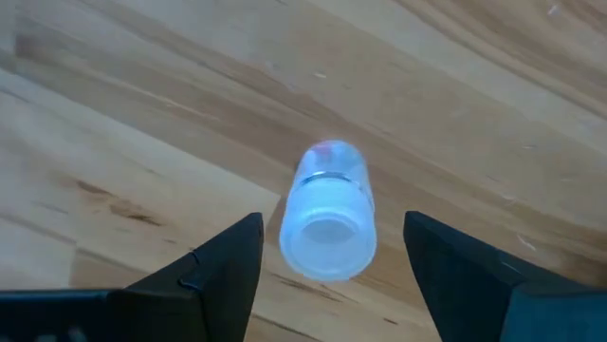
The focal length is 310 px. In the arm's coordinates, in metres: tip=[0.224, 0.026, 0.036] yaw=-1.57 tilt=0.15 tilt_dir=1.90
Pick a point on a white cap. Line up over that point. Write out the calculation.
White cap: at (327, 229)
Where the gripper would land: (339, 224)
Offset right in the picture ≈ -0.003 m
Offset up in the picture ≈ 0.005 m
Picture right, in the arm's axes = (cos(yaw), sin(yaw)) = (cos(-1.57), sin(-1.57)) = (0.001, -1.000)
Picture up, in the arm's axes = (-sin(yaw), cos(yaw)) = (1.000, 0.001)
Move = offset right × picture right + offset up × picture up = -0.003 × (0.001, -1.000) + 0.005 × (1.000, 0.001) = (0.005, 0.003) m
Target = tip + move = (0.224, 0.026) + (0.005, 0.003) = (0.229, 0.029) m
Distance to move = √(0.005² + 0.003²) = 0.006 m
Already lined up (within 0.02 m)? 0.006 < 0.02, so yes
